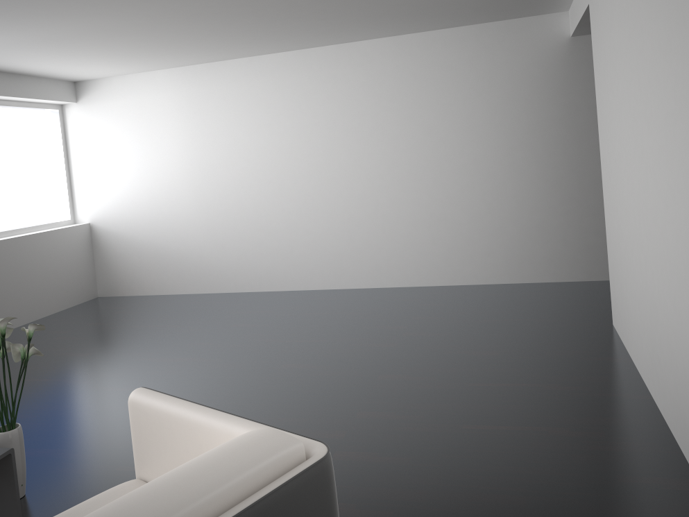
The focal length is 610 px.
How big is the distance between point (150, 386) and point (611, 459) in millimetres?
2762

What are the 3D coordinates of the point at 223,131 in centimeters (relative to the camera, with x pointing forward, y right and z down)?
(646, -131, -136)

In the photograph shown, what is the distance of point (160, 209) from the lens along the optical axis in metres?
6.82

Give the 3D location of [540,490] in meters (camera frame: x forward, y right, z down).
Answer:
(2.49, 0.76, 0.89)

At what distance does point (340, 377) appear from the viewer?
3.91 metres

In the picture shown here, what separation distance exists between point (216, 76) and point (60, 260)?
8.53ft

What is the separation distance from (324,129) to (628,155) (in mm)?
3526

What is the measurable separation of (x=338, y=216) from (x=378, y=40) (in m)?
1.82

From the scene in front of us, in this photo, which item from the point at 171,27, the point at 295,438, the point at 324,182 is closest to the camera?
the point at 295,438

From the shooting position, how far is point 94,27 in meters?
4.42

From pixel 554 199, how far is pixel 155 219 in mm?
4253

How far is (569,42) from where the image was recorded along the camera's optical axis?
539cm

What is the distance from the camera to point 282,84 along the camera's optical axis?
618cm

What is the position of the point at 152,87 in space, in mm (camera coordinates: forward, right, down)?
(6585, -2118, -1879)

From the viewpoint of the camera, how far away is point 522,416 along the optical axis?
3.14 meters

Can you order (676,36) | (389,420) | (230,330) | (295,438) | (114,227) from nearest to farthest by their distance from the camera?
(295,438), (676,36), (389,420), (230,330), (114,227)

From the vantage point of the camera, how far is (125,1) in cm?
383

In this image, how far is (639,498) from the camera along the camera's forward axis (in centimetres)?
238

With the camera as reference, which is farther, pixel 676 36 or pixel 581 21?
pixel 581 21

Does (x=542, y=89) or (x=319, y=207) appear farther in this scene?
(x=319, y=207)

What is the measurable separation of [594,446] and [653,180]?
119cm

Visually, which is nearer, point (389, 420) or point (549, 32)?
point (389, 420)

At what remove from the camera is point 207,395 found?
12.6 feet
